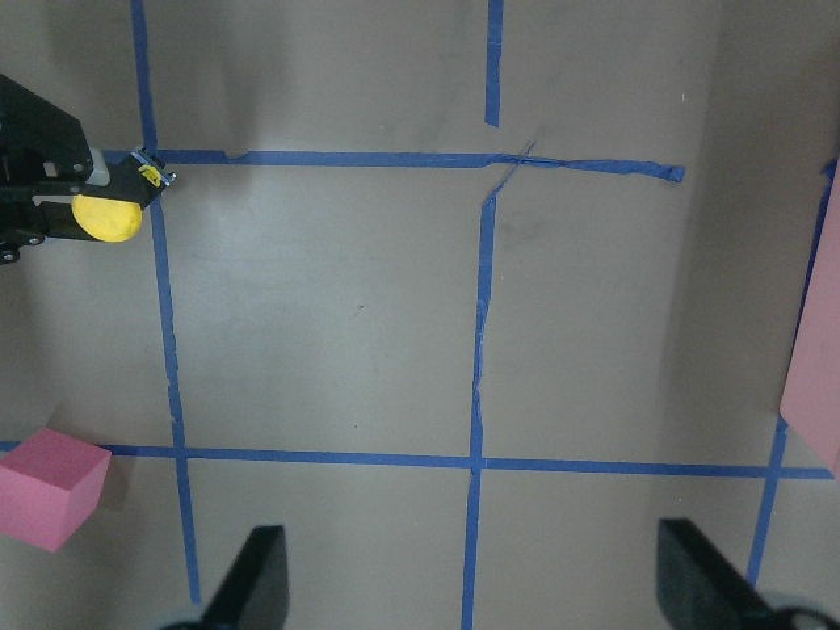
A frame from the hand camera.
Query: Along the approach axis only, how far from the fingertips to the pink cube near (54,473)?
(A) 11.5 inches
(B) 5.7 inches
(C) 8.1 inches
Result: A
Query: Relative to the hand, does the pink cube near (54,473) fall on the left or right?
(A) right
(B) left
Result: B
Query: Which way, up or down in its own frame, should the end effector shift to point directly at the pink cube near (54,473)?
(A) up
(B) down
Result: B
